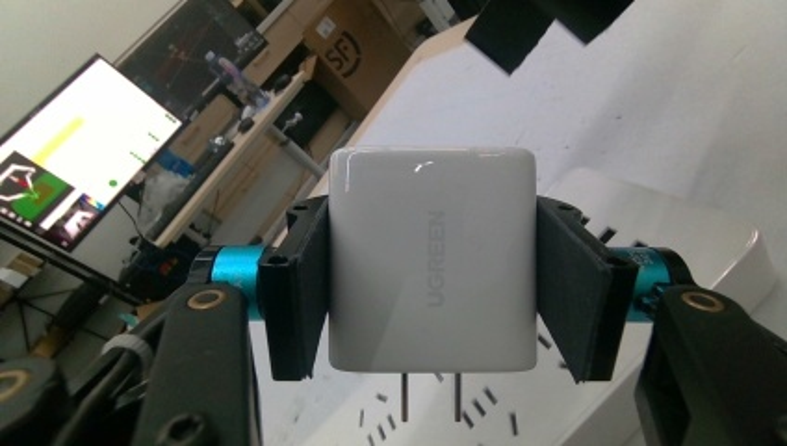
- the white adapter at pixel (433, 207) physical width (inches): 1.8
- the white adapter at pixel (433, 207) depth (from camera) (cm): 9.2
